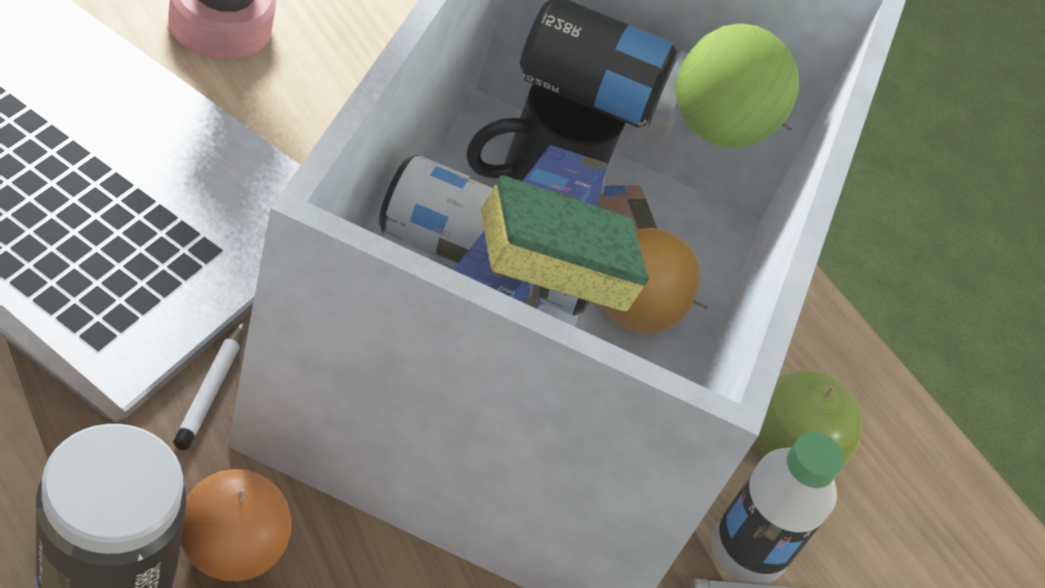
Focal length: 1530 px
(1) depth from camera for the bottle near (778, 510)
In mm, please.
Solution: 880
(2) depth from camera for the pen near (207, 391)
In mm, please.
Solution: 917
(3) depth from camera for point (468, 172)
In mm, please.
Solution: 1090
